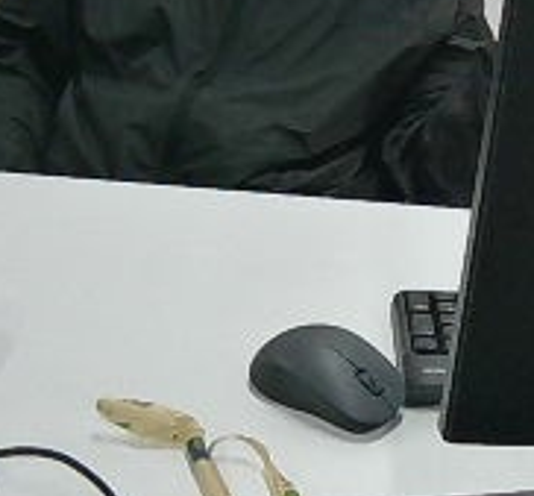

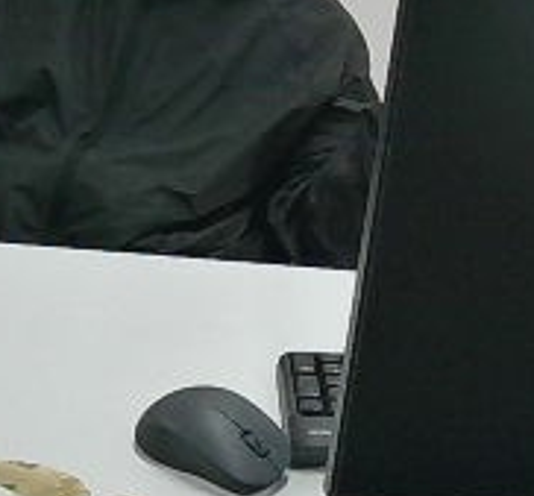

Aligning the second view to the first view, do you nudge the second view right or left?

right

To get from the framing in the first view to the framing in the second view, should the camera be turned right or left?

right

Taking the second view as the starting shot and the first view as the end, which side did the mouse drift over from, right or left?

left

